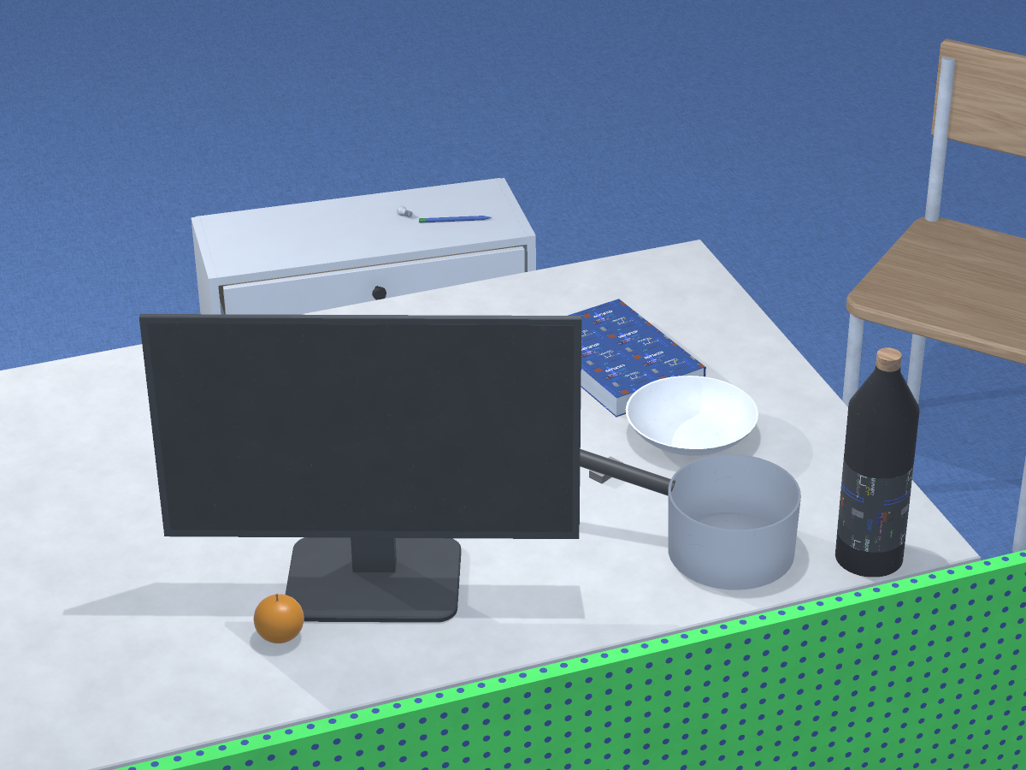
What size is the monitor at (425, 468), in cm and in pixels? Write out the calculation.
Real size ≈ 52.5 cm
Edge pixels: (157, 467), (579, 469)
Size in pixels = √((579 - 157)² + (469 - 467)²) = 422 px
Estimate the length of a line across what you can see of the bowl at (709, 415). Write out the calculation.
Real size ≈ 18.3 cm
Edge pixels: (627, 415), (757, 415)
Size in pixels = 757 - 627 = 130 px
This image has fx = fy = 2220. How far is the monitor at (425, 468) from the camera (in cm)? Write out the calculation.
Distance from the camera = focal length × real size / size in pixels = 2220 × 52.5 / 422 = 276.2 cm
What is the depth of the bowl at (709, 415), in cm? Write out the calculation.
Distance from the camera = focal length × real size / size in pixels = 2220 × 18.3 / 130 = 312.5 cm
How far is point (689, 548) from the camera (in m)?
2.832
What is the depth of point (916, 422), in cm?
275.5
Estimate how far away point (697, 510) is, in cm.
295.6
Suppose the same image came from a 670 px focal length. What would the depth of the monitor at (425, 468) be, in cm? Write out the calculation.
Distance from the camera = focal length × real size / size in pixels = 670 × 52.5 / 422 = 83.4 cm
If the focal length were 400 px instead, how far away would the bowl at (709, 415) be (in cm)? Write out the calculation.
Distance from the camera = focal length × real size / size in pixels = 400 × 18.3 / 130 = 56.3 cm
